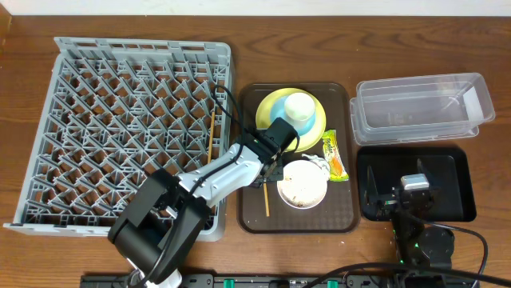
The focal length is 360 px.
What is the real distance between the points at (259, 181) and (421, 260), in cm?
35.6
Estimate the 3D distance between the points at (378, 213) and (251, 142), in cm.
30.3
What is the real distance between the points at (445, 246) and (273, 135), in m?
0.345
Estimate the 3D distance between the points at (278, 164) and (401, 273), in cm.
32.4
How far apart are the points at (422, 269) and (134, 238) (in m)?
0.461
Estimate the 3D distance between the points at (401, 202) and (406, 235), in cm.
6.0
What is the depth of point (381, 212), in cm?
72.5
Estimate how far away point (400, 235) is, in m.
0.677
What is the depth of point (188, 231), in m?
0.446
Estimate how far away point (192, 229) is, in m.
0.446
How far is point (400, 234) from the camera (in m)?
0.677
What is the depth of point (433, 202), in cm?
68.2
